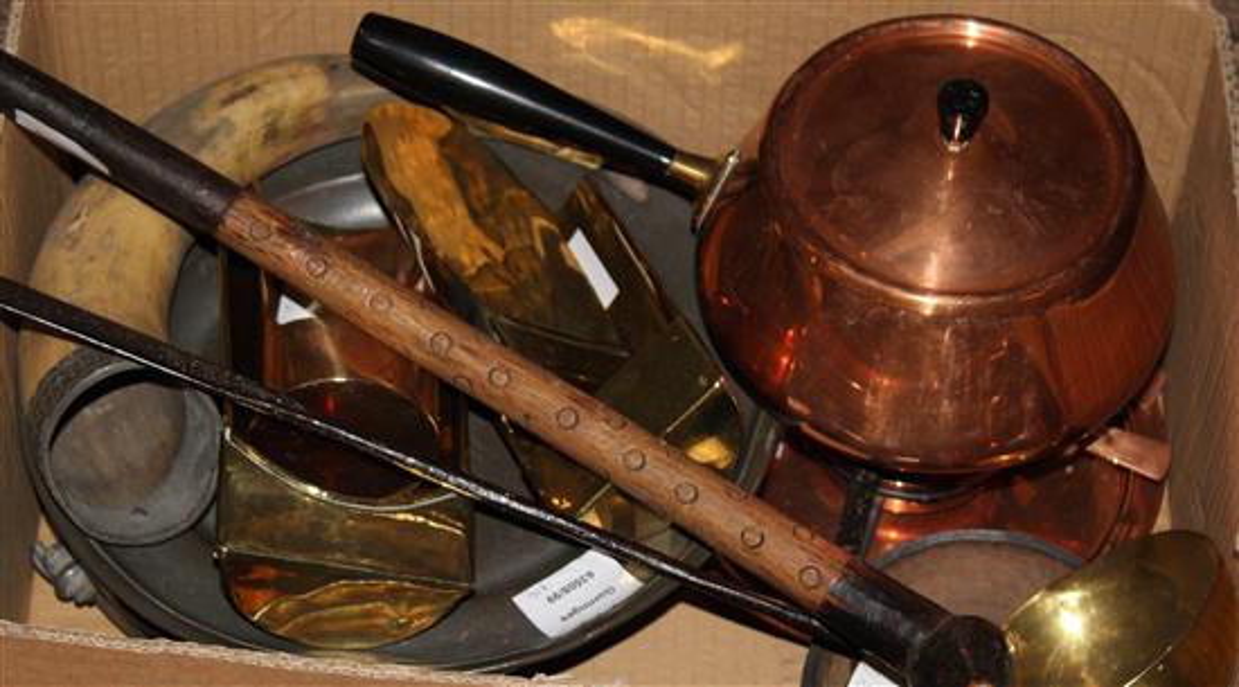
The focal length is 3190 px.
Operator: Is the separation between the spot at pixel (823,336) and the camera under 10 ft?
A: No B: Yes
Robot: B
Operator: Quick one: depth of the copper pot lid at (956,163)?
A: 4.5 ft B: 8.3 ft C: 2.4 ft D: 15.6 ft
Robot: A
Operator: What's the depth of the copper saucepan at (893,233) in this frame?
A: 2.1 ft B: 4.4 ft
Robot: B
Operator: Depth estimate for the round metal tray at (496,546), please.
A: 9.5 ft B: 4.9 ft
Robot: B
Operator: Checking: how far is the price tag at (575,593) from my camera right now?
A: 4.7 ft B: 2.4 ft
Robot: A
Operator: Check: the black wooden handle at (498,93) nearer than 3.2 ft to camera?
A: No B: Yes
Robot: A
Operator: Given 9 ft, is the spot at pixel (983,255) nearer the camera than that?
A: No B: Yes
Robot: B
